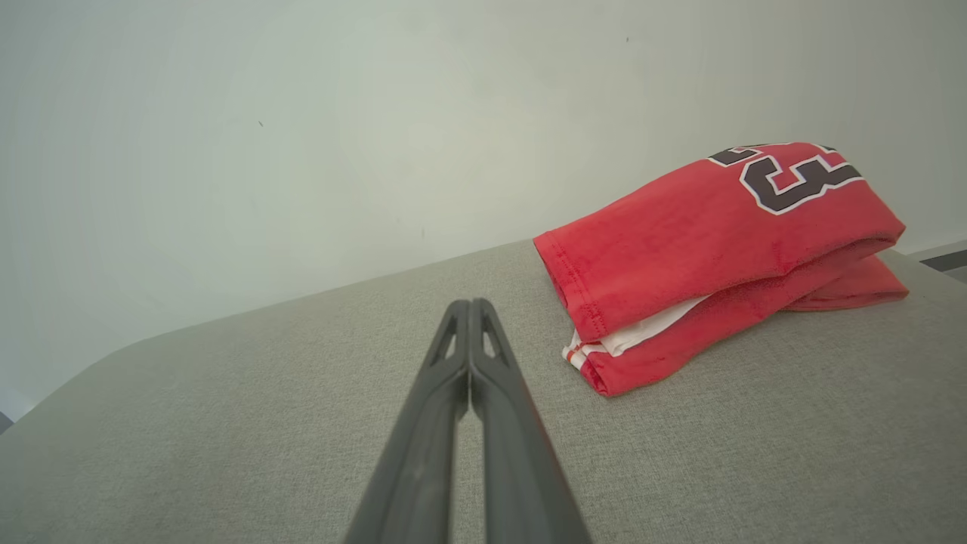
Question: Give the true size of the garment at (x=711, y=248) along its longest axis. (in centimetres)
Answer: 20.5 centimetres.

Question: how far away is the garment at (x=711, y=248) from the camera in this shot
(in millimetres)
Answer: 243 millimetres.

